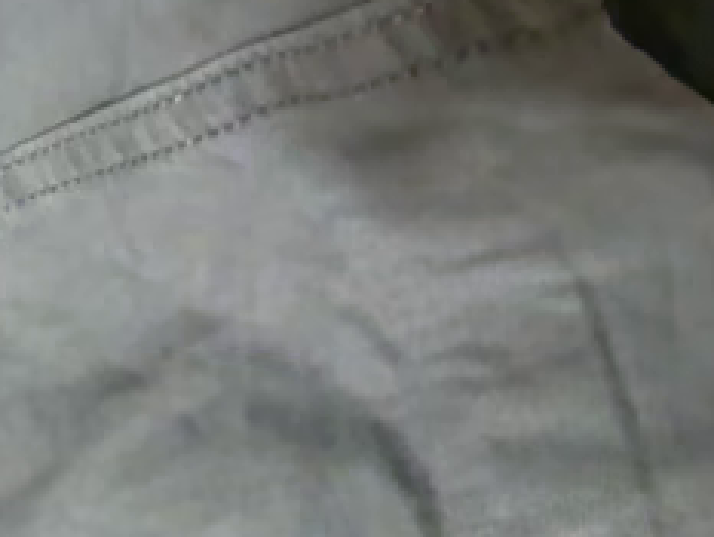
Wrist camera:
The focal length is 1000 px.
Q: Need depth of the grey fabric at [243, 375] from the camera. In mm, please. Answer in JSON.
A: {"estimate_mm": 167}
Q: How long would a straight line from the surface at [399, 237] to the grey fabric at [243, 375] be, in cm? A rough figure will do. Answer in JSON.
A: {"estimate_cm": 4}
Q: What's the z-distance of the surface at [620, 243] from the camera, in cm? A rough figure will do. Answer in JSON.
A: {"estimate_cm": 14}
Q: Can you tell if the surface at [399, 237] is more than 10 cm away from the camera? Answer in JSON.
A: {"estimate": true}
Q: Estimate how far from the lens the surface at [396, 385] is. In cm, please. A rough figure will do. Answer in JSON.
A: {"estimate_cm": 16}
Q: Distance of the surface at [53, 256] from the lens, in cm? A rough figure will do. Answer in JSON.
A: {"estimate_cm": 18}
